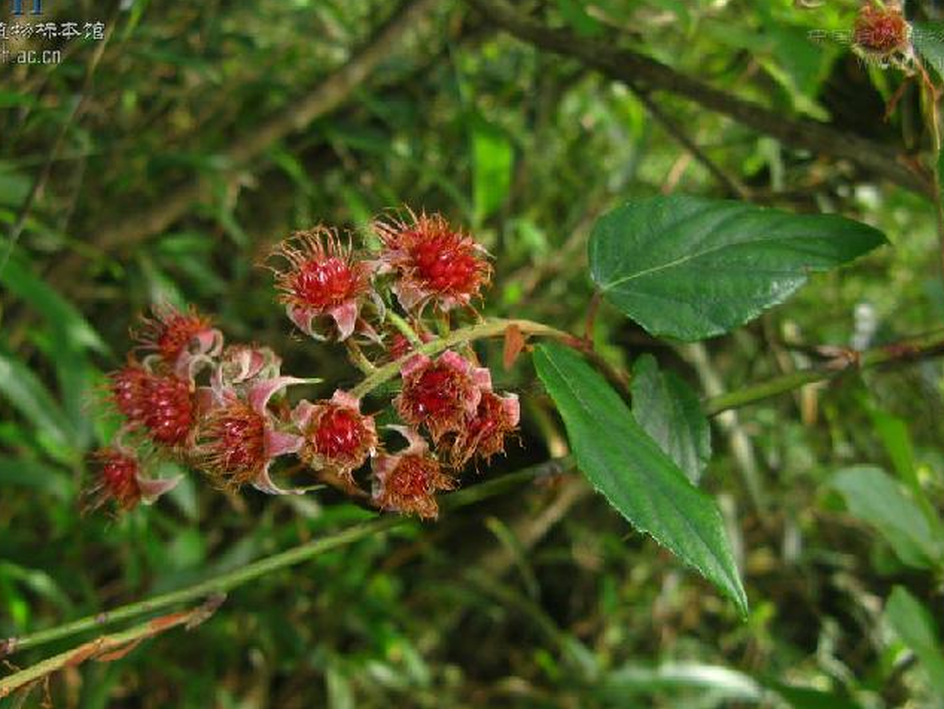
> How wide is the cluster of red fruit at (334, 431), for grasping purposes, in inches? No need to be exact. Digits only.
2
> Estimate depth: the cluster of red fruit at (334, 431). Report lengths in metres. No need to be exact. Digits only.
0.20
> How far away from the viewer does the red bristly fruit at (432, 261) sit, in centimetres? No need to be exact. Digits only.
21
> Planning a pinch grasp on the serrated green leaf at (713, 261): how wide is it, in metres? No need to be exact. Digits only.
0.02
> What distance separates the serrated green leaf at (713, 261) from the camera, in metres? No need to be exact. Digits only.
0.22
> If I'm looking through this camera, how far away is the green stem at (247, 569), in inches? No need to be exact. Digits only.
8
